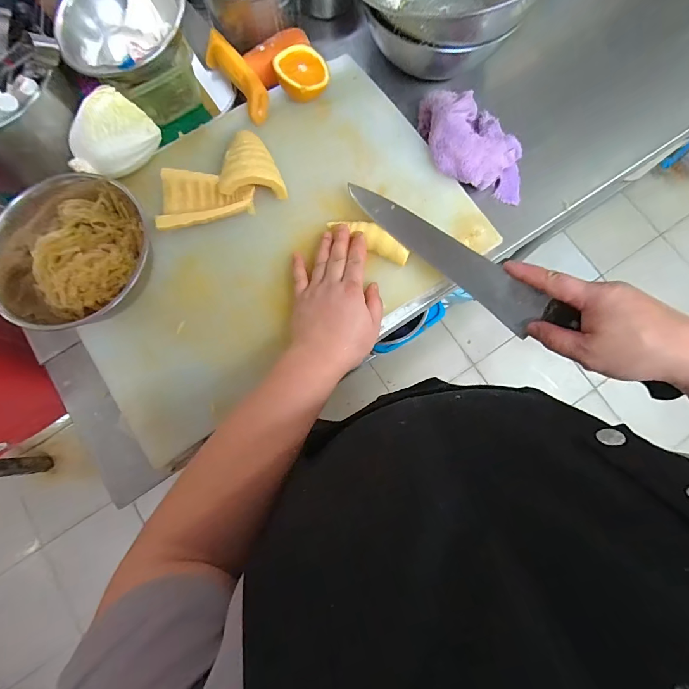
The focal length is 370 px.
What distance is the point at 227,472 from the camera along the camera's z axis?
28.1cm

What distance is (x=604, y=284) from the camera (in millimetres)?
315

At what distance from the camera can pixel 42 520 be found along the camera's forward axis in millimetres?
1165

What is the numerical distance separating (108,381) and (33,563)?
119.2cm

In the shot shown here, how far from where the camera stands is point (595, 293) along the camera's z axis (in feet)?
1.030

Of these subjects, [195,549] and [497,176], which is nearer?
[195,549]

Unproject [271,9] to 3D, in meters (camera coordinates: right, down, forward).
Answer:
(-0.093, -0.427, 0.469)

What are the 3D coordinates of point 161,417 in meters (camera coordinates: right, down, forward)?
(-0.208, 0.082, 0.416)

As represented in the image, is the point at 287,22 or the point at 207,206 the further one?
the point at 287,22

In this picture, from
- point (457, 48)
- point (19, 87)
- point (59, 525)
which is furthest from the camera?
point (59, 525)

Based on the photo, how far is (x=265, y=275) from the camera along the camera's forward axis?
1.465 ft

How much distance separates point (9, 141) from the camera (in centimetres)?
42.6

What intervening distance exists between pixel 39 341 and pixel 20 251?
10.5cm

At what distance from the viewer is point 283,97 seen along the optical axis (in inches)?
18.91

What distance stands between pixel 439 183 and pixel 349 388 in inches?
35.32

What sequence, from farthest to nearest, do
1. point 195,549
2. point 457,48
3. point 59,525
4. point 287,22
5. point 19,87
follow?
point 59,525
point 287,22
point 457,48
point 19,87
point 195,549

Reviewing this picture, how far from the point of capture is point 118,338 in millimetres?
423

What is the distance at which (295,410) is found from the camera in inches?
12.88

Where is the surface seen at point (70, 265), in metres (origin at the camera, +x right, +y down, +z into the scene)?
(-0.282, -0.082, 0.379)

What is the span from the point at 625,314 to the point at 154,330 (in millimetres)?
468

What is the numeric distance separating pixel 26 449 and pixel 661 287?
2.151m

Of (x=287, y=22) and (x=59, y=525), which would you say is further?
(x=59, y=525)

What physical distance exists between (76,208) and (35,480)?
1152 millimetres
